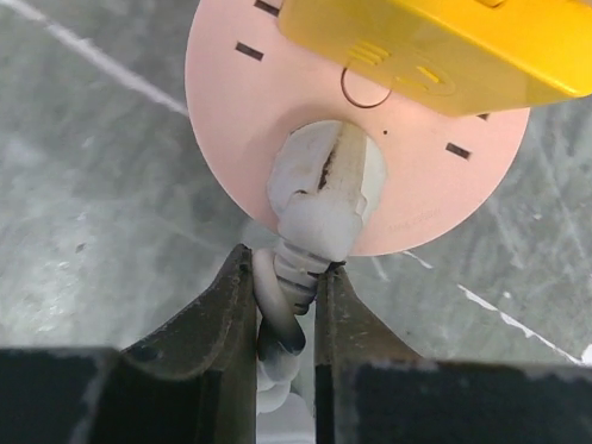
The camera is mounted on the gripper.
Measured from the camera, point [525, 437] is 1.2 inches away.
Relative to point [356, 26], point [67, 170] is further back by 2.6 inches.
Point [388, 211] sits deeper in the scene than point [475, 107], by 1.2 inches.
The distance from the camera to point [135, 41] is 6.2 inches.
